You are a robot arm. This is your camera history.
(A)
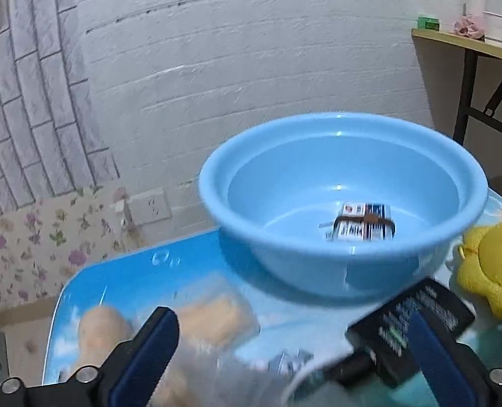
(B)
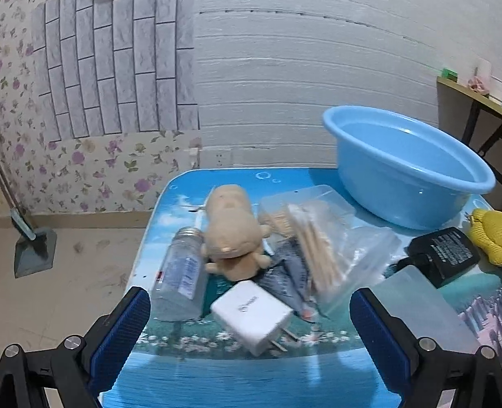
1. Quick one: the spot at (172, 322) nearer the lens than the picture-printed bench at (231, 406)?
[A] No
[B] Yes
A
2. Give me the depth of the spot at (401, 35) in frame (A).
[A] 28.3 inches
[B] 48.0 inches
A
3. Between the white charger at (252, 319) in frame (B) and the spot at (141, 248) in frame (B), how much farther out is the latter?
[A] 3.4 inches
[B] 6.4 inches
A
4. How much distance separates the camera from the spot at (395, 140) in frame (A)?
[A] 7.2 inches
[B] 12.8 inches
B
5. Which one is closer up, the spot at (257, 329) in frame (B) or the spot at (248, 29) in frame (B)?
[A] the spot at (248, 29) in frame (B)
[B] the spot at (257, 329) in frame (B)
B
